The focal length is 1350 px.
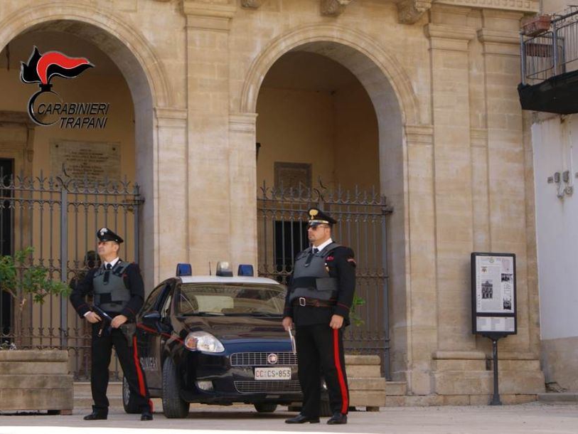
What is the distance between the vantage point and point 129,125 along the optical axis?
74.9 ft

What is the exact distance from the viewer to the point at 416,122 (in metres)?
19.3

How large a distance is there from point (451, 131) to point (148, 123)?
451 centimetres

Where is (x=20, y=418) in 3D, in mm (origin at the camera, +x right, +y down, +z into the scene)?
(-2683, 2017, 13484)

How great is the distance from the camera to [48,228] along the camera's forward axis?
21.8 m

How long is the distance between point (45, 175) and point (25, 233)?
107cm

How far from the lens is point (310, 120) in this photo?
80.4 ft

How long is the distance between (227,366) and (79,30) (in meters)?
6.91

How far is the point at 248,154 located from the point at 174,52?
169 cm

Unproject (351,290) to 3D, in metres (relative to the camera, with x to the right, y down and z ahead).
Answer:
(0.53, 0.62, 11.42)

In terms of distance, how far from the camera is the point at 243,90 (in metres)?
18.4

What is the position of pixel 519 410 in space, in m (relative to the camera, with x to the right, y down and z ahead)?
(2.84, 2.39, 16.61)

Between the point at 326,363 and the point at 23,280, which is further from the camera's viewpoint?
the point at 23,280

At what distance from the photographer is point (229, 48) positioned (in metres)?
18.3

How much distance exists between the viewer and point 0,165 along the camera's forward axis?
71.9ft

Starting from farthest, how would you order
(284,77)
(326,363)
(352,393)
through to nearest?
(284,77)
(352,393)
(326,363)

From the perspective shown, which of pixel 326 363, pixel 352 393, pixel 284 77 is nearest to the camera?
pixel 326 363

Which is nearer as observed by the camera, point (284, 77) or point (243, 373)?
point (243, 373)

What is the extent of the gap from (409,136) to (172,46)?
3697 millimetres

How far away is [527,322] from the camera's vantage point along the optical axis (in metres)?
19.6

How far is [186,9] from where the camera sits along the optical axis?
1797 centimetres

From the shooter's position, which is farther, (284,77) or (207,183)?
(284,77)

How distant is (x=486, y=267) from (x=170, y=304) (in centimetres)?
695
